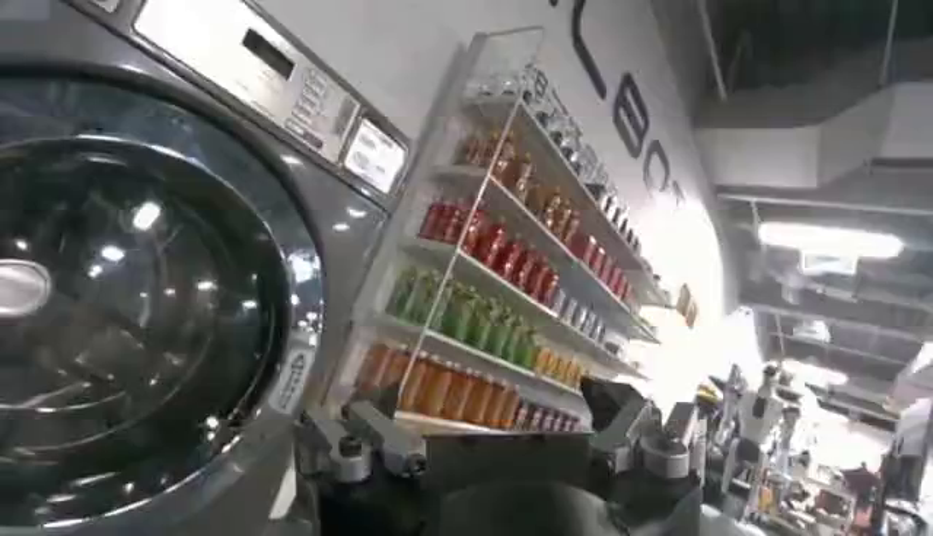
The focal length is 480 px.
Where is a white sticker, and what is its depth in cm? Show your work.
Position in the image: (289, 386)
Edges: (279, 411), (305, 348)
Apparent size = sqrt((305 - 279)**2 + (411 - 348)**2) = 68 px
True size ~ 10.5 cm
Distance = focal length * true size / apparent size = 480 * 10.5 / 68 = 74.1 cm
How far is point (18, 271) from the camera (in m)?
0.572
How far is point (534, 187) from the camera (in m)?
2.432
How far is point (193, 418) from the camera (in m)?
0.705
